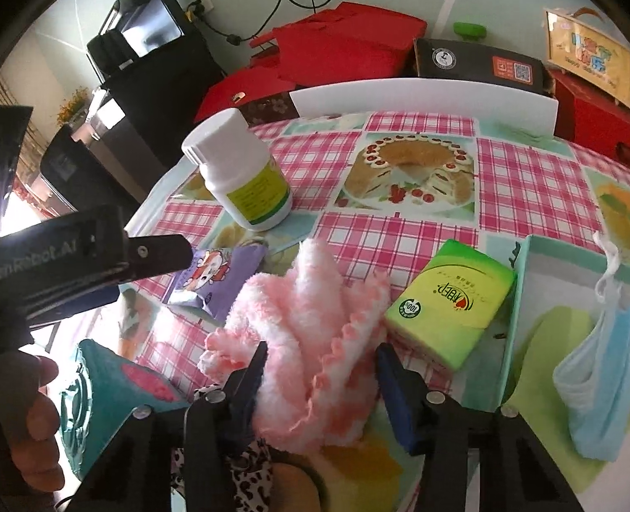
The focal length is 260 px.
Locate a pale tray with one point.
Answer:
(523, 298)

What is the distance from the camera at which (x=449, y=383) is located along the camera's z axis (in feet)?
0.349

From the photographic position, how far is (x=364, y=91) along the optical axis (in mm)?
311

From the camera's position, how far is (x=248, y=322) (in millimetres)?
126

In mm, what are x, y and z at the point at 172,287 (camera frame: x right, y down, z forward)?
(-138, 28, 221)

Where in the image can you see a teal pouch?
(108, 403)

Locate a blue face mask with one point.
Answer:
(603, 387)

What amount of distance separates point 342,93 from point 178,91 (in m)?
0.458

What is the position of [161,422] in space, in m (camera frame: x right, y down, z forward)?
(-0.052, 0.054, 0.062)

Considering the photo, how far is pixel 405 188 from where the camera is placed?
0.195m

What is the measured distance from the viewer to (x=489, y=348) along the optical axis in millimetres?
108

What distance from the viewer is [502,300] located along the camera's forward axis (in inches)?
3.93

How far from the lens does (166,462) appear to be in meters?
0.050

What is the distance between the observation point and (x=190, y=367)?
16.6 cm

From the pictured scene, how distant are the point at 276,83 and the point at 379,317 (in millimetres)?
459

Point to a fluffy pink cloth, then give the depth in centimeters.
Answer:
[309, 315], 11.6 centimeters

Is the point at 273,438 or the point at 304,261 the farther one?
the point at 304,261

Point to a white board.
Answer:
[422, 101]

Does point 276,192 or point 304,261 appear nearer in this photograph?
point 304,261

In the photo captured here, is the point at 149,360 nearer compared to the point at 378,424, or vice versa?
the point at 378,424

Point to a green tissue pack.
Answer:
(448, 311)

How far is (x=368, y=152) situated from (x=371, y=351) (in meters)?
0.195

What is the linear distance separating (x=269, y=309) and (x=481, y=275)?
0.356 ft
